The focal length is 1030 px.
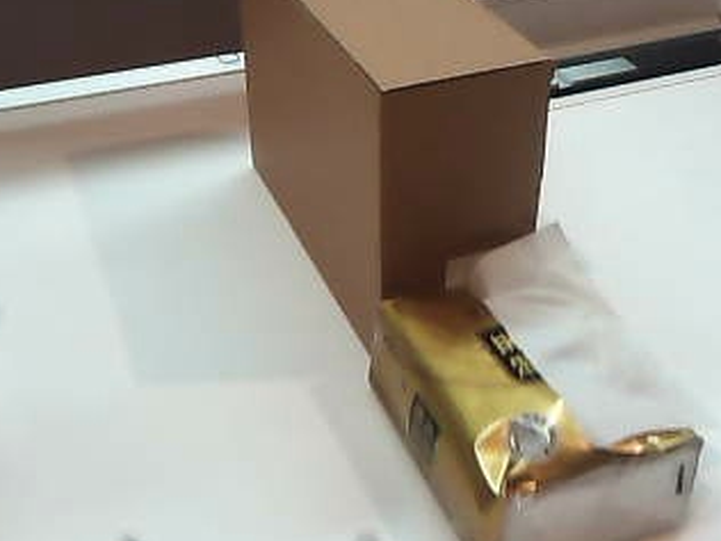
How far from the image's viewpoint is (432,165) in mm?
496

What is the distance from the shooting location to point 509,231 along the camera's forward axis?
0.541m

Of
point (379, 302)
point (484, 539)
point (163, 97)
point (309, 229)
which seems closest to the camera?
point (484, 539)

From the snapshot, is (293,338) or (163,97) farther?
(163,97)

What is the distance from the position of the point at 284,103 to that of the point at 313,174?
0.055 metres

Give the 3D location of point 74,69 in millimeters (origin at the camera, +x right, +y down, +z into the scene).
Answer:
(-222, -155, 789)

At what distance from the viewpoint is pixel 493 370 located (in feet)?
1.566

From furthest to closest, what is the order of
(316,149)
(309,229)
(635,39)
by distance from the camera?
(635,39) → (309,229) → (316,149)

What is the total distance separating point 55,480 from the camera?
50.3 cm

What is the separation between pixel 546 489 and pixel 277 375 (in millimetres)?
180

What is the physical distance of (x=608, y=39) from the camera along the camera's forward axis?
0.939 m

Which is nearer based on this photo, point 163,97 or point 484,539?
point 484,539

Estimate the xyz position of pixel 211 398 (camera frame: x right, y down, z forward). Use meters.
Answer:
(-0.078, 0.066, 0.550)

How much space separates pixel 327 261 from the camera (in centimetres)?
61.0

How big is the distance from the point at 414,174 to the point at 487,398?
0.110 m

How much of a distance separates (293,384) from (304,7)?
20.1 centimetres

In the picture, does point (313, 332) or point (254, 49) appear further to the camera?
point (254, 49)

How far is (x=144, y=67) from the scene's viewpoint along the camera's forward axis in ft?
2.662

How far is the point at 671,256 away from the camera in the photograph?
66.4 centimetres

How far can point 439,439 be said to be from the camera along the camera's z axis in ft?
1.559

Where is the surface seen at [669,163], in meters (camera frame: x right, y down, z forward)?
(0.227, -0.079, 0.759)

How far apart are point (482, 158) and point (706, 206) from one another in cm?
27.3

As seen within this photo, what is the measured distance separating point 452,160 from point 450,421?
0.404 ft
